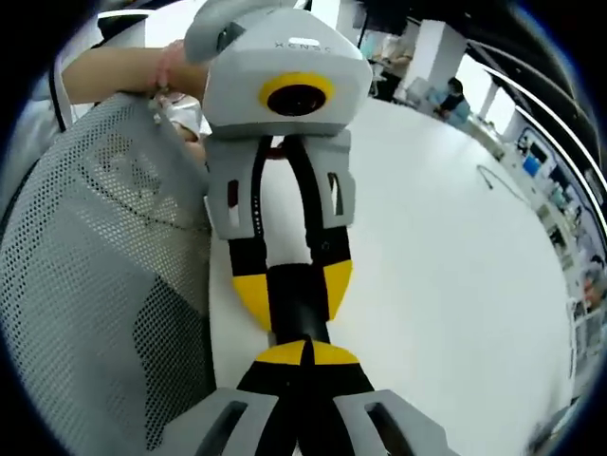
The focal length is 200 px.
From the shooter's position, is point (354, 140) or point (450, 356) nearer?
point (450, 356)

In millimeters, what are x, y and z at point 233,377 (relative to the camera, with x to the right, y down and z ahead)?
(-51, 96, 117)

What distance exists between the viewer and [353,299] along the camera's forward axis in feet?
0.531

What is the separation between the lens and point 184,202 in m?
0.182

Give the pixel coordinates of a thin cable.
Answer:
(490, 187)

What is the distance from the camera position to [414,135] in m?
0.406

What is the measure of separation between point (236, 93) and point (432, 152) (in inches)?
18.79

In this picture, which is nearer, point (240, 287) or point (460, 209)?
point (240, 287)

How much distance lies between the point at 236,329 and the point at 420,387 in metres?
0.165

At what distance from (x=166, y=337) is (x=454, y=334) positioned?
0.918 ft

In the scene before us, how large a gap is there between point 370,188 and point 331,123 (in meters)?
0.175

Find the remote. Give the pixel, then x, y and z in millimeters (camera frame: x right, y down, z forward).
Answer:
[300, 309], at (-3, 43, 131)

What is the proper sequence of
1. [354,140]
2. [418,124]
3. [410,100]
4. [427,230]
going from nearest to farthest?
[427,230] → [354,140] → [418,124] → [410,100]

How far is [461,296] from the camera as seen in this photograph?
0.565 feet

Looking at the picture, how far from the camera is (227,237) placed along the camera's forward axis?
10.9 centimetres

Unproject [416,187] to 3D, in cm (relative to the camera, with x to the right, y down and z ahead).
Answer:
(17.3, -8.9, 26.6)

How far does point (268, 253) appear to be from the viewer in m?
0.177

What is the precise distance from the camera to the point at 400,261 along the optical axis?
188mm

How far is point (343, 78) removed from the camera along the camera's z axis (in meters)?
0.055
